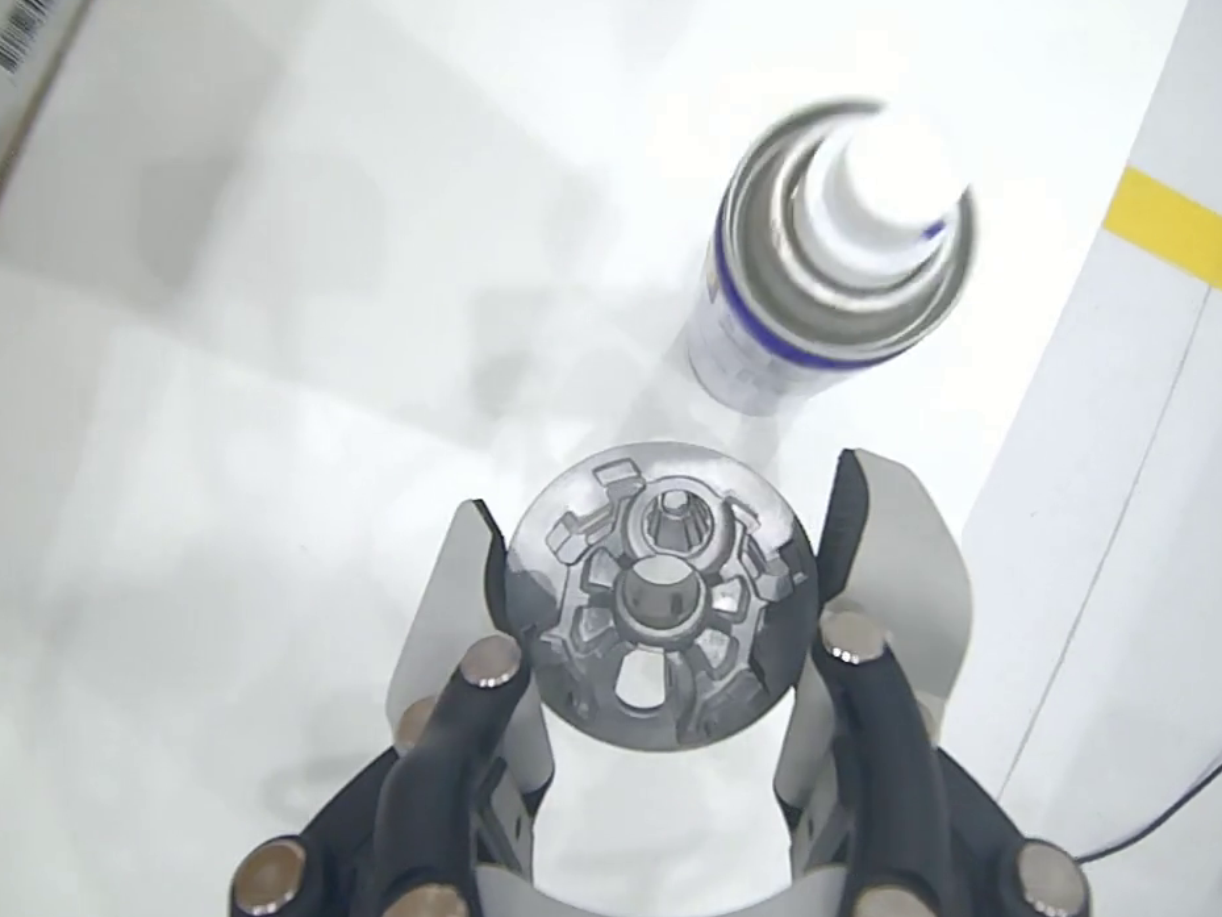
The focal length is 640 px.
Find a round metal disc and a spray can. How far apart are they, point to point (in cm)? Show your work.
Round metal disc: pixel (659, 575), depth ≈ 11.1 cm
Spray can: pixel (841, 253), depth ≈ 9.7 cm
Offset across the image ≈ 5.9 cm
Depth offset = 11.1 - 9.7 = 1.4 cm
Straight-line distance = √(offset across the image² + depth offset²) = √(5.9² + 1.4²) = 6.1 cm
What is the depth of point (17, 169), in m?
0.188
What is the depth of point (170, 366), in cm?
19.9
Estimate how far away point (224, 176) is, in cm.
19.5
